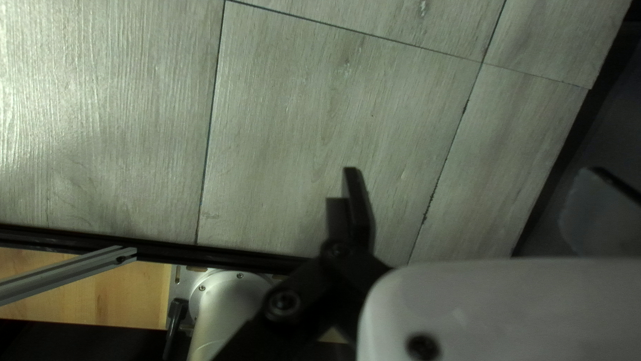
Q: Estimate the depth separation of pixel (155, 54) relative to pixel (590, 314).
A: ~31.8 cm
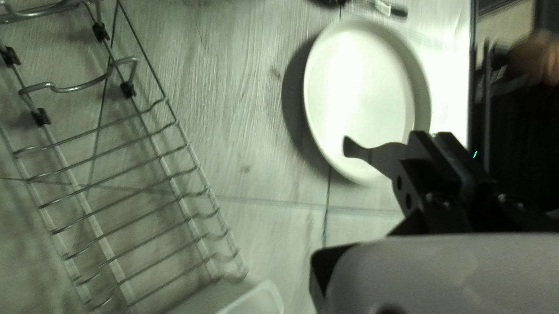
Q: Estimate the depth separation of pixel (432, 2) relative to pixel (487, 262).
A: ~58.3 cm
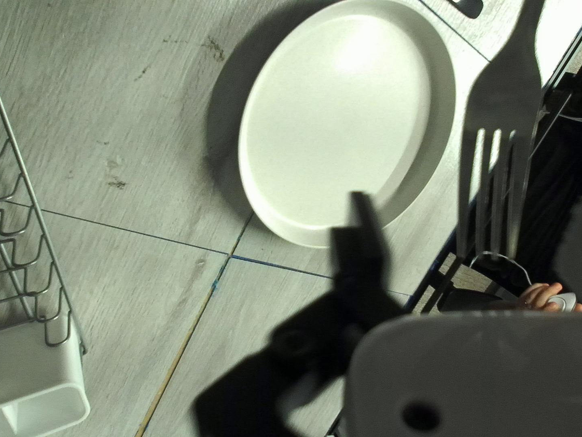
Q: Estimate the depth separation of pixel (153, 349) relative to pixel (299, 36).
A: ~9.3 cm
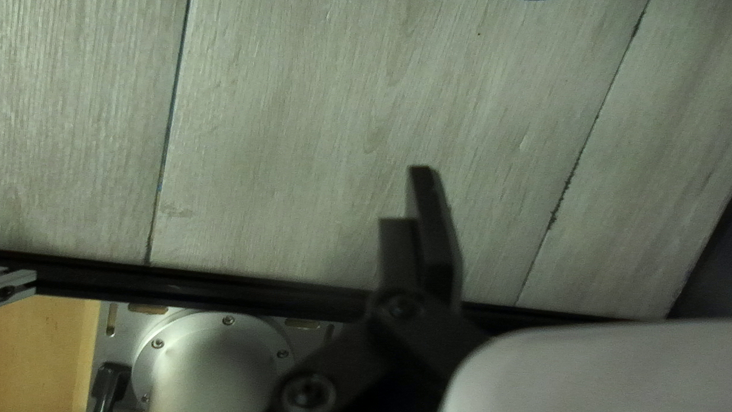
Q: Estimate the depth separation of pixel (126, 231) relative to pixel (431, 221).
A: ~30.6 cm
